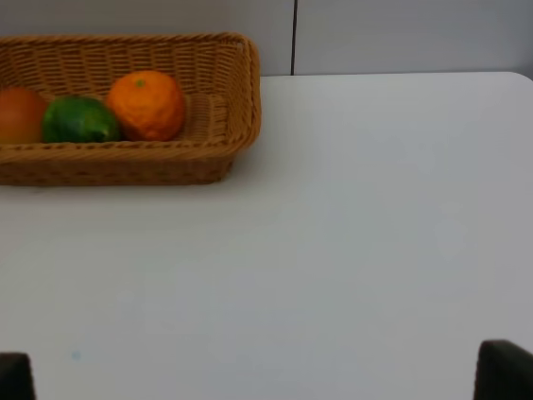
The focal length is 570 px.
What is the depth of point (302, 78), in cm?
68.2
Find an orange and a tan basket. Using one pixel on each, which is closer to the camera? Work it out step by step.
Orange: at (146, 103), depth ≈ 54.7 cm
Tan basket: at (214, 66), depth ≈ 63.5 cm
Comparison: 54.7 < 63.5
Closer: orange
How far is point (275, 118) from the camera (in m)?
0.629
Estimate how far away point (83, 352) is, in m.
0.431
